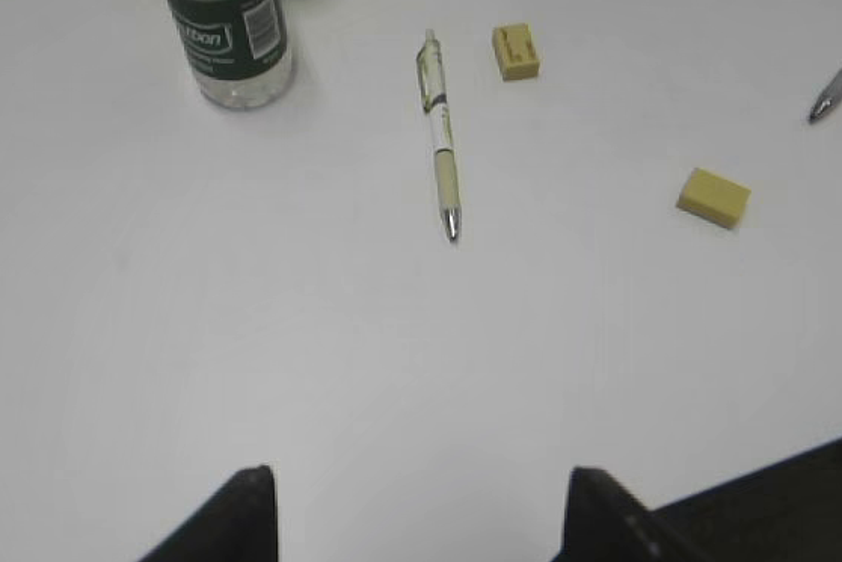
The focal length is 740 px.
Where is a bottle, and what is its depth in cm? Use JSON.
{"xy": [231, 27], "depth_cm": 37.9}
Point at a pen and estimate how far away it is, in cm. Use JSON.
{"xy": [429, 58], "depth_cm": 44.0}
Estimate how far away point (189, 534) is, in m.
0.09
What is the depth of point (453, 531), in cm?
32.7
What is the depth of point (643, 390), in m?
0.36
